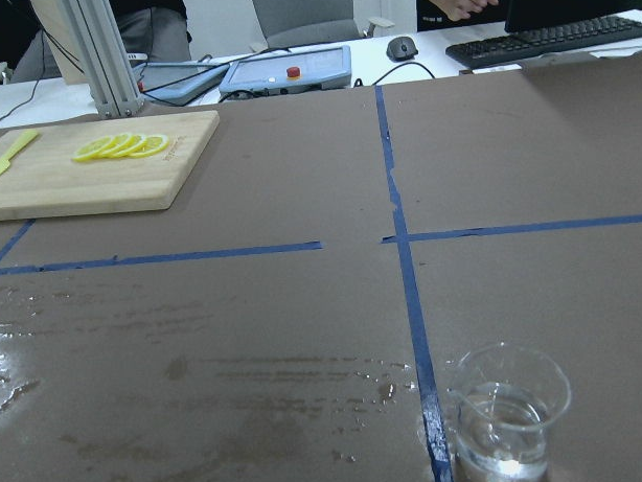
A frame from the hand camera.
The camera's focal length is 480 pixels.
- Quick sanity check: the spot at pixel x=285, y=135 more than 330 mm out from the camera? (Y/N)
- Y
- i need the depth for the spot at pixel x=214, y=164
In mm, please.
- I'd estimate 589 mm.
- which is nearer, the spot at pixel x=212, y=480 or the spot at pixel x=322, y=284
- the spot at pixel x=212, y=480
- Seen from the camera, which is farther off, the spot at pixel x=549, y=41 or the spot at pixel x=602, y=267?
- The spot at pixel x=549, y=41 is further.
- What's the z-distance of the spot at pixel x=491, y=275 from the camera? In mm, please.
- The depth is 371 mm.
